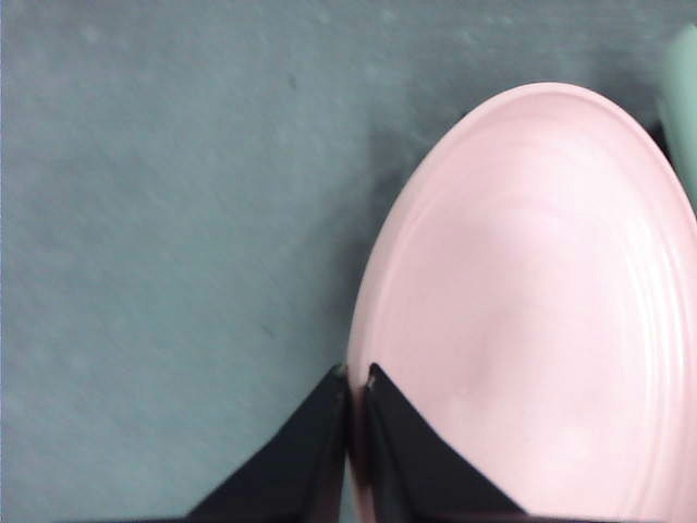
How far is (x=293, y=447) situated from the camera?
0.085 m

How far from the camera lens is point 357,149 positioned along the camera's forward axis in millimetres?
450

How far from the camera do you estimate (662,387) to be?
0.693 ft

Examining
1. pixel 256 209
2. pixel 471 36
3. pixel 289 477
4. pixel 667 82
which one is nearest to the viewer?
pixel 289 477

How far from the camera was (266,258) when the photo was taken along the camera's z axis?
41.4cm

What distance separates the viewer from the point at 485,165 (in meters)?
0.182

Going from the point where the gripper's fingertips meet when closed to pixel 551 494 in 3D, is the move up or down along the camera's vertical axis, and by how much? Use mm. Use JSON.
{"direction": "down", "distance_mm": 52}

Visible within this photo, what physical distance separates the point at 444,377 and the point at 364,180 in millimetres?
304

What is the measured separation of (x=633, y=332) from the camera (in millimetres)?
215

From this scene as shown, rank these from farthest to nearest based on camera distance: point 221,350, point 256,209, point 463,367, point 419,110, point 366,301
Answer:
point 419,110, point 256,209, point 221,350, point 463,367, point 366,301

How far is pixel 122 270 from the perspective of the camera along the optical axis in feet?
1.344

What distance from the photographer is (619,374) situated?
212 mm

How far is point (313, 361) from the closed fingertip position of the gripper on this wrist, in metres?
0.268

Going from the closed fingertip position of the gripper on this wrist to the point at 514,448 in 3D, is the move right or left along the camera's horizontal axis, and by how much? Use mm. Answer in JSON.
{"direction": "right", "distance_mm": 52}

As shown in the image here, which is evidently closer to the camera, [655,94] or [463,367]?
[463,367]

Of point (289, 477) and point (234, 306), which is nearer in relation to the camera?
point (289, 477)

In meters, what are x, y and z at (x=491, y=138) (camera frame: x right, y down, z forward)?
(0.048, -0.044, 0.178)

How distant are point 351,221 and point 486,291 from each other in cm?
25.2

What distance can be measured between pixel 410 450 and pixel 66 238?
42.5 centimetres

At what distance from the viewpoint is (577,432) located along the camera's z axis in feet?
0.627

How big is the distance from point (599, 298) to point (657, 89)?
0.360m

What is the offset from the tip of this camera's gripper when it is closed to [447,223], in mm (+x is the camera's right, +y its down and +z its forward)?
(31, -43, 52)

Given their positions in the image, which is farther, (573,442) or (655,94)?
(655,94)

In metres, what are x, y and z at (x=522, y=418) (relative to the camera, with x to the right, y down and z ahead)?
(0.057, 0.054, 0.172)

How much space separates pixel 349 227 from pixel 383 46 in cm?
19.9

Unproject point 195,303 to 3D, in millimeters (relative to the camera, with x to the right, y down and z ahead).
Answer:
(-130, 33, 400)

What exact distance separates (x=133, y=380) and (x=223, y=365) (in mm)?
68
